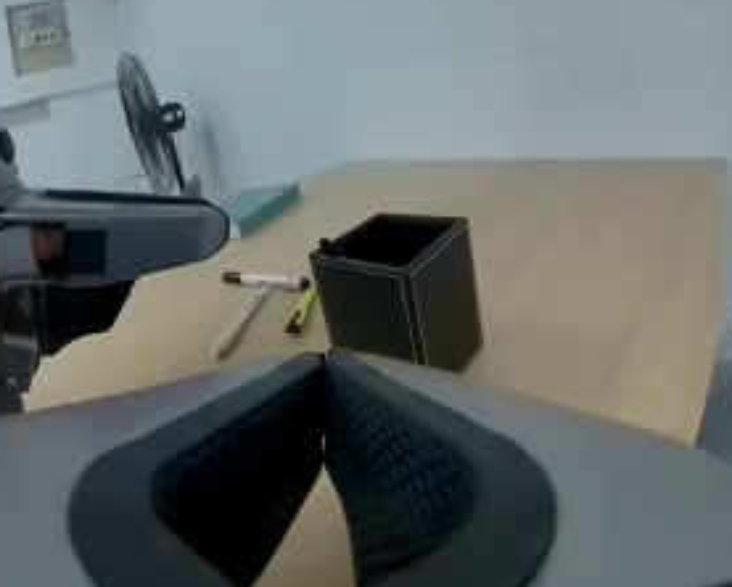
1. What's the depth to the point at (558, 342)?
approx. 32.8cm
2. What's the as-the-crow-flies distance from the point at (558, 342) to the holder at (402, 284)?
approx. 16.6cm
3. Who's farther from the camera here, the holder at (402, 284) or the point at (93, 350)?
the point at (93, 350)
